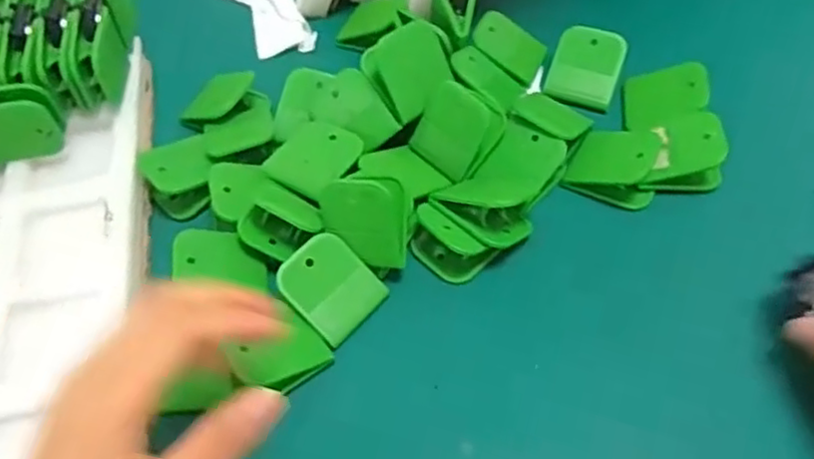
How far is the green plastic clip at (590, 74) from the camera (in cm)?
48.2
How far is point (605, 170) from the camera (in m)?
0.422
